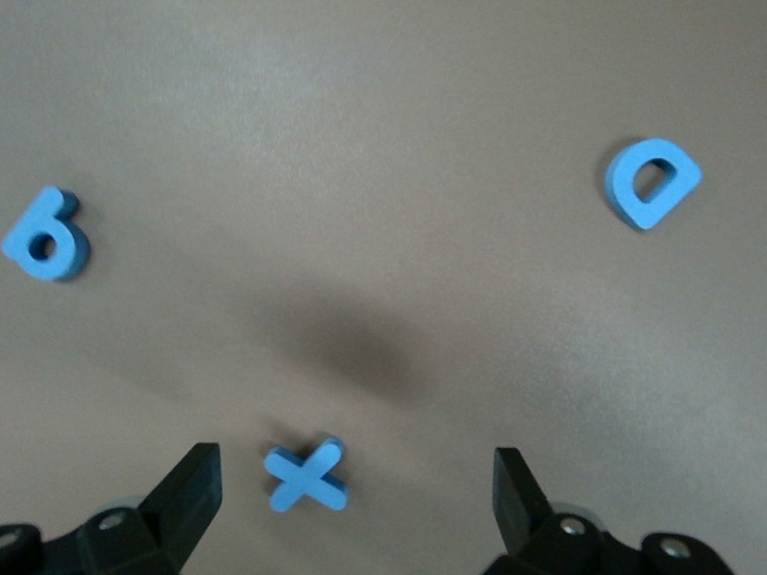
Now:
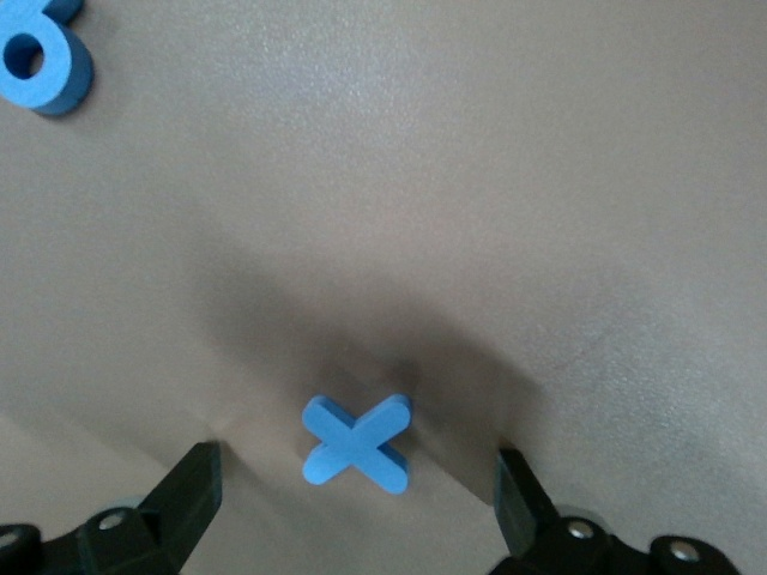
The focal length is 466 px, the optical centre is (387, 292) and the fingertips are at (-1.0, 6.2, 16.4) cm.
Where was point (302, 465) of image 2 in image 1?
[269, 500]
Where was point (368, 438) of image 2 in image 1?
[313, 472]
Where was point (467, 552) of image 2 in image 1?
[401, 548]
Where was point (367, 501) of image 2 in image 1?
[319, 518]
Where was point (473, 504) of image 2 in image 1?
[398, 510]
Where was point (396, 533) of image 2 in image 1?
[345, 540]
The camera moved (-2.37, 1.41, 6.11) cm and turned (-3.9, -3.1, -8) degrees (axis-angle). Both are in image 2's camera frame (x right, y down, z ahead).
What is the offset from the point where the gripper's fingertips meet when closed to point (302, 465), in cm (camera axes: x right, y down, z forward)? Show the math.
Match in image 1: (269, 500)
Lens distortion: small
With the camera's turn undone = (269, 500) rotated by (3.9, 3.1, 8) degrees = (274, 445)
Disparity in x = 274 - 302 = -28 px
Pixels from centre = 274 - 387 = -113 px
Depth = (focal length * move right - pixels from centre * move ahead) / disparity = (466 * (-2.37) - (-113) * 6.11) / (-28) = (-1104.42 - (-690.43)) / (-28) = -413.99 / (-28) = 14.8 cm
Right of the camera = (x - centre x) * depth / focal length = (302 - 387) * 14.8 / 466 = -2.7 cm
Down from the camera = (y - centre y) * depth / focal length = (465 - 292) * 14.8 / 466 = 5.5 cm
Offset = (right, down, depth) - fingertips = (-2.7, 5.5, 14.8) - (-1.0, 6.2, 16.4) = (-1.7, -0.7, -1.6) cm
Would the fingertips close on that exact spot? yes
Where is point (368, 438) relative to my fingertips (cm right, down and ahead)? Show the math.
Match in image 1: (313, 472)
Lens distortion: small
With the camera's turn undone = (313, 472) rotated by (3.9, 3.1, 8) degrees = (319, 425)
Disparity in x = 319 - 368 = -49 px
Pixels from centre = 319 - 387 = -68 px
Depth = (focal length * move right - pixels from centre * move ahead) / disparity = (466 * (-2.37) - (-68) * 6.11) / (-49) = (-1104.42 - (-415.48)) / (-49) = -688.94 / (-49) = 14.1 cm
Right of the camera = (x - centre x) * depth / focal length = (368 - 387) * 14.1 / 466 = -0.6 cm
Down from the camera = (y - centre y) * depth / focal length = (438 - 292) * 14.1 / 466 = 4.4 cm
Offset = (right, down, depth) - fingertips = (-0.6, 4.4, 14.1) - (-1.0, 6.2, 16.4) = (0.4, -1.8, -2.3) cm
Would the fingertips close on that exact spot? no
